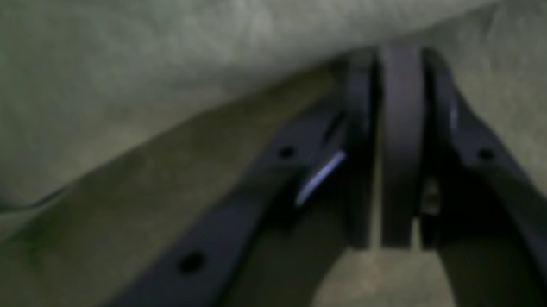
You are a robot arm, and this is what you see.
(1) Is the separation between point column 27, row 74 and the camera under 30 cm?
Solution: yep
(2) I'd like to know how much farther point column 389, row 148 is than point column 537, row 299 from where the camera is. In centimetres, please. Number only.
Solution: 3.4
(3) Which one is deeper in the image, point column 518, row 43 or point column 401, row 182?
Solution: point column 518, row 43
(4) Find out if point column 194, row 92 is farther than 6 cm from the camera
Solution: yep
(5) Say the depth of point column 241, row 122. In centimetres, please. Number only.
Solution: 13.6
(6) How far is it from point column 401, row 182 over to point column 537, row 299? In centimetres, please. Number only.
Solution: 3.9
